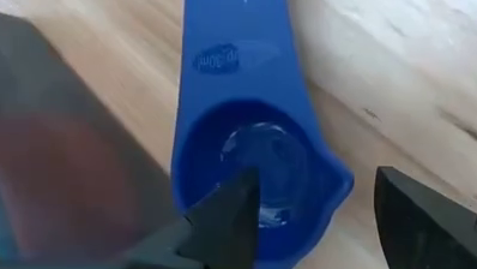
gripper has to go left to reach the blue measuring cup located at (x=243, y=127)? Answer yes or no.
Yes
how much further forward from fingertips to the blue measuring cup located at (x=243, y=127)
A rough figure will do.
1 in
